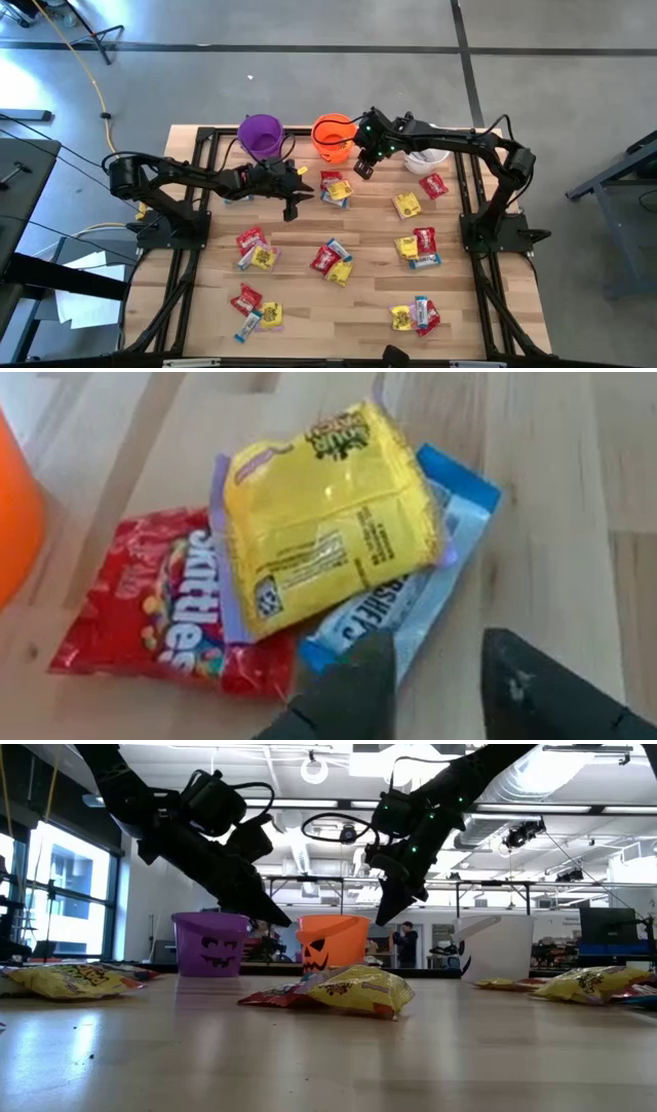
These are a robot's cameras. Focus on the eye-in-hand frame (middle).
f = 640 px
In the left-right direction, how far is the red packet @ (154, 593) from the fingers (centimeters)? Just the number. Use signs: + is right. -8.4
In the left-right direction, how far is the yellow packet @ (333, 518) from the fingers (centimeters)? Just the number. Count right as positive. -2.7
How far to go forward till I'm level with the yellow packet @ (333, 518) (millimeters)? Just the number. 98
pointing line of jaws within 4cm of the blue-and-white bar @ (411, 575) yep
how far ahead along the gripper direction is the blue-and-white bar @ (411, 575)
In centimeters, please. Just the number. 8.2
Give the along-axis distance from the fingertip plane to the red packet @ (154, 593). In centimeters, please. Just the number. 9.0
